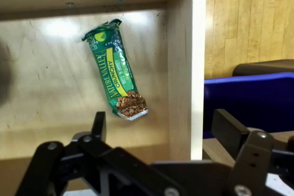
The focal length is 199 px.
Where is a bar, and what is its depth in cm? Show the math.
Pixel: (116, 72)
Edge pixels: (99, 25), (138, 117)
Apparent size = √((138 - 99)² + (117 - 25)²) = 100 px
True size ≈ 13.5 cm
Distance = focal length × true size / apparent size = 199 × 13.5 / 100 = 26.9 cm
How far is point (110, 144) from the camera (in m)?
0.31
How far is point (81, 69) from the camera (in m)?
0.28
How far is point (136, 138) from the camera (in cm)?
30.7
